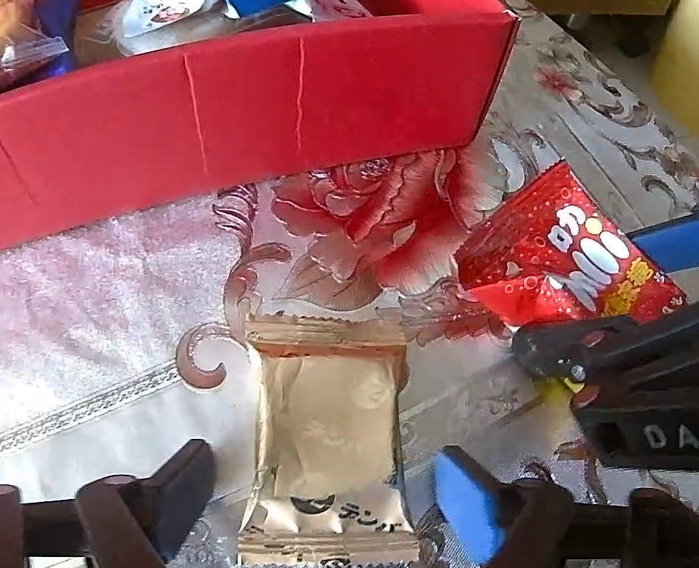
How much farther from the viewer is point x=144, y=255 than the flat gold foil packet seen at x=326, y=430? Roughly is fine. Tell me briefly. Point x=144, y=255 sits 4 cm further back.
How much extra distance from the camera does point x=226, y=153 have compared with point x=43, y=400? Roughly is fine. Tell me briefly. Looks like 3 cm.
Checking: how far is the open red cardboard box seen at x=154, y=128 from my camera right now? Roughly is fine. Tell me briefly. 17 cm.
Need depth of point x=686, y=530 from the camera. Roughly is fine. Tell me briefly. 7 cm, roughly.
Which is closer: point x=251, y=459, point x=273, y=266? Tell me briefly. The closer one is point x=251, y=459.
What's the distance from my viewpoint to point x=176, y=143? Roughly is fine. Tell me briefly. Somewhere near 17 cm.
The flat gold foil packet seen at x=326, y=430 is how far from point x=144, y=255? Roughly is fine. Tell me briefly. Approximately 9 cm.
